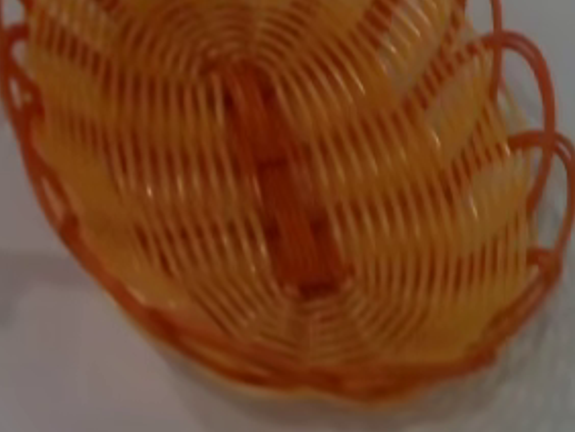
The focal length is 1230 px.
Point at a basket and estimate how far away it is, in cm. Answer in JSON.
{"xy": [280, 147], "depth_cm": 31.0}
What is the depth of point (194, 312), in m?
0.275
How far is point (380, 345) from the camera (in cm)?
28.0
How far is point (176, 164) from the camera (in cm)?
30.0
